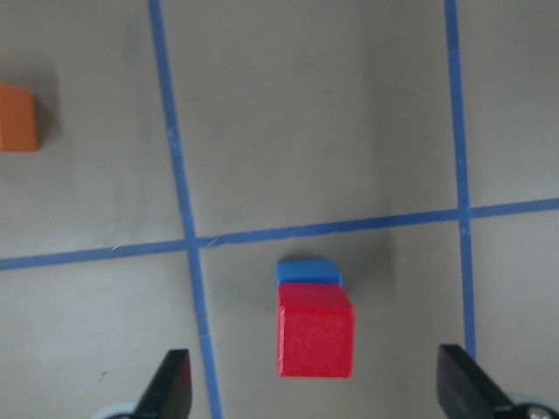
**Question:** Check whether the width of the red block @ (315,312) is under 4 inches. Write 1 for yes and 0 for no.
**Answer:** 1

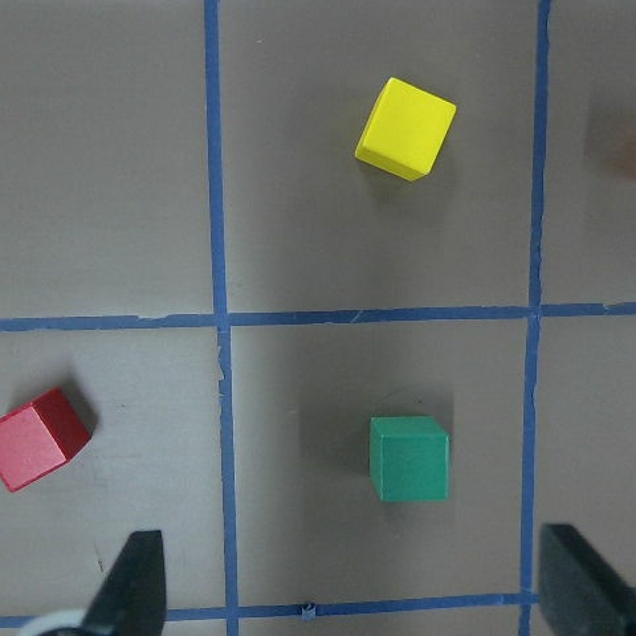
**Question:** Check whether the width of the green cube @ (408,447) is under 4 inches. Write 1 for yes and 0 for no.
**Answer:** 1

